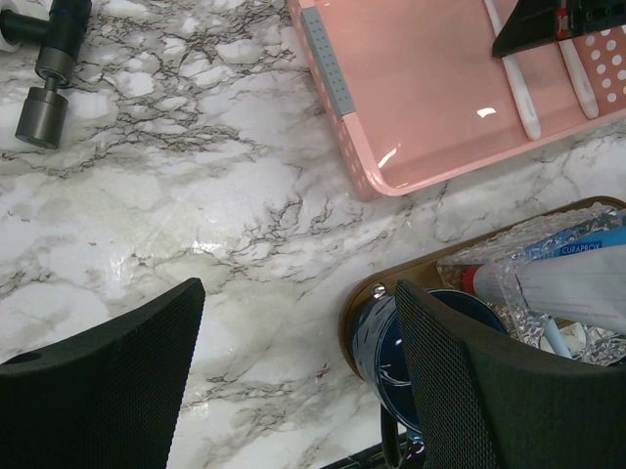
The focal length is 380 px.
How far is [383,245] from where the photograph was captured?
0.345m

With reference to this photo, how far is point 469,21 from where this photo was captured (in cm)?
37.2

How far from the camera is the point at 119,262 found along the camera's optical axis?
0.311 metres

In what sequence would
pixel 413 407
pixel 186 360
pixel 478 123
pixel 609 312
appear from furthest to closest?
1. pixel 478 123
2. pixel 413 407
3. pixel 609 312
4. pixel 186 360

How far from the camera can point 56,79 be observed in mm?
295

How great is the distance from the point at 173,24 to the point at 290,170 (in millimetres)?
163

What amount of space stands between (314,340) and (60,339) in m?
0.203

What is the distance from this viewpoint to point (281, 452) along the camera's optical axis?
0.319 m

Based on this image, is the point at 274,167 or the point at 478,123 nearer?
the point at 274,167

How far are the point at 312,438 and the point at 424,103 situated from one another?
1.041ft

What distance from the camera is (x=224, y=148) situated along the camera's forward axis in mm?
330

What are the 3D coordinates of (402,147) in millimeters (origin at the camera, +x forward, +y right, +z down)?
(352, 79, -85)

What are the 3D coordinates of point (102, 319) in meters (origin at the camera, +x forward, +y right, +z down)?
(0.306, -0.172, 0.065)

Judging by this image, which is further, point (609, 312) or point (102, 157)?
point (102, 157)

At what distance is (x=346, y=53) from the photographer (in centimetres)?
35.1

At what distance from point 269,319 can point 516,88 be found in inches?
12.75

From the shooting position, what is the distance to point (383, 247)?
34.5 cm

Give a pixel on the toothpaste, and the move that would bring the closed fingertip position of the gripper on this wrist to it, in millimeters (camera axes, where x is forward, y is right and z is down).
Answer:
(577, 288), offset (59, 150, 8)
